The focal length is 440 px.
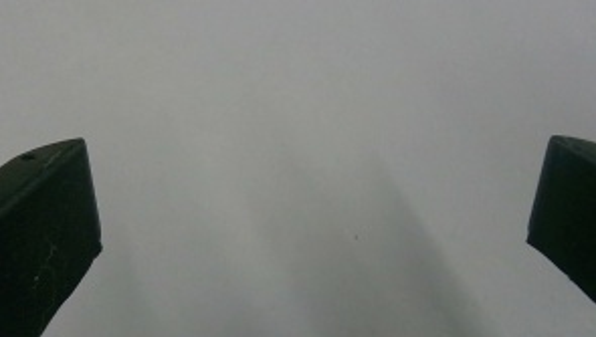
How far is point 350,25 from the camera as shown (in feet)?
0.568

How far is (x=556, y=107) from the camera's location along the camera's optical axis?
0.517 feet

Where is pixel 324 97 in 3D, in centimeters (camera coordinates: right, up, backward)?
(1.0, 2.6, -16.3)

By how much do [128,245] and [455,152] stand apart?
0.117 metres

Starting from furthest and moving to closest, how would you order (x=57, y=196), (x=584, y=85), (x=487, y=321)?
(x=584, y=85) → (x=487, y=321) → (x=57, y=196)

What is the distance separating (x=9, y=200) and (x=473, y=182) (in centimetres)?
13.4

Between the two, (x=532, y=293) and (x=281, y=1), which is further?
(x=281, y=1)

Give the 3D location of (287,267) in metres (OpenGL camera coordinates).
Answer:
(-0.003, -0.032, -0.143)

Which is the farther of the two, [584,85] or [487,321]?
[584,85]

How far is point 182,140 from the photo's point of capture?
0.160 metres

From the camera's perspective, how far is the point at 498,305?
137mm

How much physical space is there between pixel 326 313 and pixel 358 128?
2.54 inches

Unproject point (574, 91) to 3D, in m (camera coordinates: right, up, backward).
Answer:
(0.099, 0.028, -0.159)

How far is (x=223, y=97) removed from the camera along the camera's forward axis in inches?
6.50

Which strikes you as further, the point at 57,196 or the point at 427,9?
the point at 427,9

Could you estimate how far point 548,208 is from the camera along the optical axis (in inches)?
3.44

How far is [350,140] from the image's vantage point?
15.7cm

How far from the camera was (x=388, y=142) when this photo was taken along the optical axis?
0.513ft

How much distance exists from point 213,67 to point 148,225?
6.5 cm

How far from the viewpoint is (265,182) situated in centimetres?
15.3

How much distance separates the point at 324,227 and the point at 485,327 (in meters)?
0.057

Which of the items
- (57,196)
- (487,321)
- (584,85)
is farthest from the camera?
(584,85)

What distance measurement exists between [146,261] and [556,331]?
13.0 centimetres
